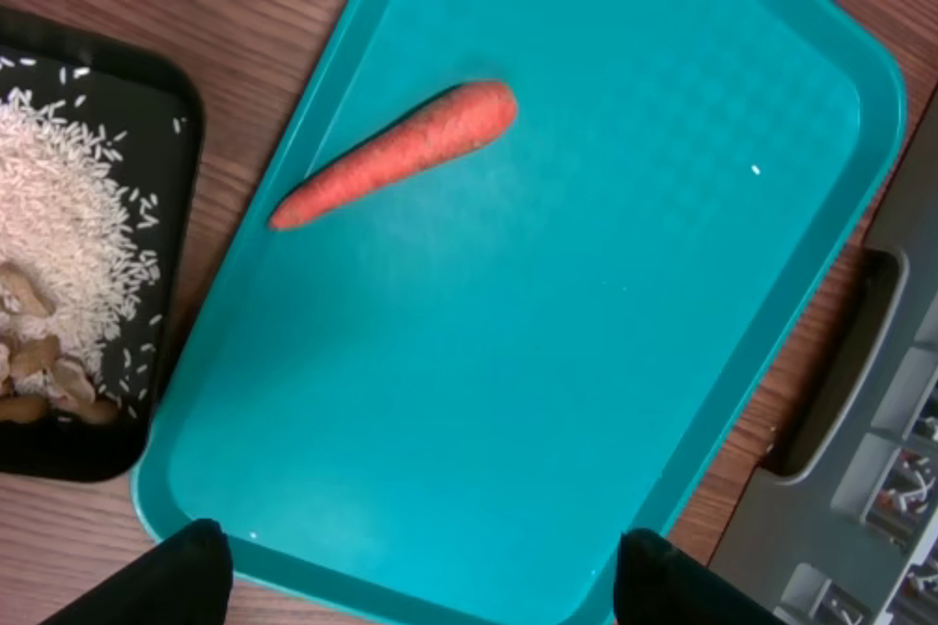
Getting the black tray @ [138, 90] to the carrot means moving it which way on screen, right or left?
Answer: right
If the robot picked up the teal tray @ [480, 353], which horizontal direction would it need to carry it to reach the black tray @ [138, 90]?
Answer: left
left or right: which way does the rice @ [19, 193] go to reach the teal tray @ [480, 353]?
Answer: right
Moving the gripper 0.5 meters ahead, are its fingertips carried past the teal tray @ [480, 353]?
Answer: Yes.
